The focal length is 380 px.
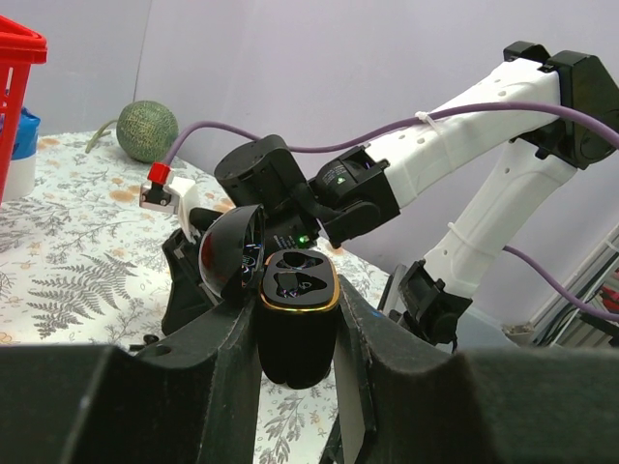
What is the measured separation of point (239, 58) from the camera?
0.797m

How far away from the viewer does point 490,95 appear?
35.4cm

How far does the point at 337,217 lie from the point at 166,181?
16.2cm

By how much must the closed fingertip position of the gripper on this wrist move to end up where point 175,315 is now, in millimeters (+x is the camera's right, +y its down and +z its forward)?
(-137, 70, 264)

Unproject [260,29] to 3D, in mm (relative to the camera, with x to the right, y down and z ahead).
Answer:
(-84, -417, 763)

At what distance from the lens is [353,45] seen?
0.714 metres

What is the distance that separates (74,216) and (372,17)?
0.608m

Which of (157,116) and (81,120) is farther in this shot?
(81,120)

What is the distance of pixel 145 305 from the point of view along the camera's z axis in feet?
1.515

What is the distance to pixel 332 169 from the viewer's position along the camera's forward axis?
0.386 m

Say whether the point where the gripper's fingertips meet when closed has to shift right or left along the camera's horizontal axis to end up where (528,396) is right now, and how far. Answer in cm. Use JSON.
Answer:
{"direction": "right", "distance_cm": 2.1}

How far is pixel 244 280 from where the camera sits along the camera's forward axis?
0.109 m

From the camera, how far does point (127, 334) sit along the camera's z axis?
1.365 ft

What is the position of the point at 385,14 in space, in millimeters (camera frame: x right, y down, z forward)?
(151, -398, 678)

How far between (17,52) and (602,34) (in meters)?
0.785

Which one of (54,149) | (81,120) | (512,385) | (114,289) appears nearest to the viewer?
(512,385)

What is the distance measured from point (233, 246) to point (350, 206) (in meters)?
0.259

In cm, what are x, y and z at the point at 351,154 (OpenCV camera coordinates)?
(5.1, -8.3, 38.8)

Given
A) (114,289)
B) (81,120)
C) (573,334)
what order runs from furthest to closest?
1. (573,334)
2. (81,120)
3. (114,289)

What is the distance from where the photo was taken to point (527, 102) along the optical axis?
34.4cm

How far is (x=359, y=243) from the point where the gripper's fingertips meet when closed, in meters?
0.706

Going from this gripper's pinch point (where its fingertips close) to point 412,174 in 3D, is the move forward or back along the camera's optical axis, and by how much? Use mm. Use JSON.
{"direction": "forward", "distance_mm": 214}

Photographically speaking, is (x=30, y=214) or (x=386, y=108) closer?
(x=30, y=214)

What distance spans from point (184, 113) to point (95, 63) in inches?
7.89

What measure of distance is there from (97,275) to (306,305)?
0.449 metres

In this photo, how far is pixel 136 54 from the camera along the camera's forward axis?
2.839 ft

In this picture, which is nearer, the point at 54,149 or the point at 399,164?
the point at 399,164
